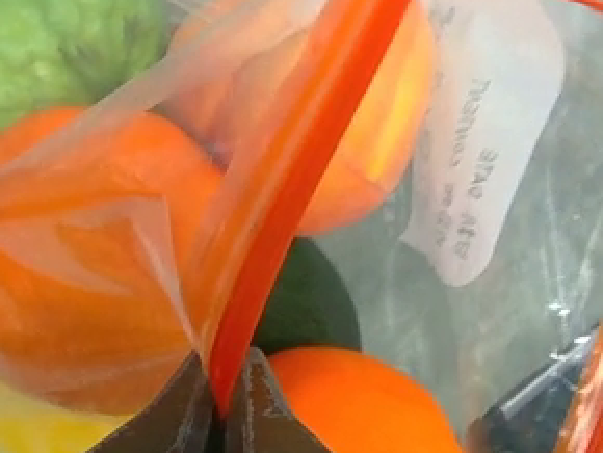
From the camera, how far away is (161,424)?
0.100 m

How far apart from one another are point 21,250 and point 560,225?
0.415 meters

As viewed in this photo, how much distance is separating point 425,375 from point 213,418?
1.218 feet

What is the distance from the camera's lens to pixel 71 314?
0.589 feet

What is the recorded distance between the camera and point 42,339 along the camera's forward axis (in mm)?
181

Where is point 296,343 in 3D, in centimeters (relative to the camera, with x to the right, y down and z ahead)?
(-0.2, 3.3, 22.8)

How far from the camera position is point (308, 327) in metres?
0.236

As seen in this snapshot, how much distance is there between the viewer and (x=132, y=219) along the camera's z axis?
7.03 inches

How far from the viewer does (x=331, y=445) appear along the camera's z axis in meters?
0.187

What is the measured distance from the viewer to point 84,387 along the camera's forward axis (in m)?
0.179

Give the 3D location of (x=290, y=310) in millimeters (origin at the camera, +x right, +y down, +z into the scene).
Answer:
(-3, 24, 235)

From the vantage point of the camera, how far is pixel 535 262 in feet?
1.691

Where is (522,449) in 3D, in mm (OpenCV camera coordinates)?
(133, 135, 491)

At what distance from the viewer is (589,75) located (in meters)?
0.547
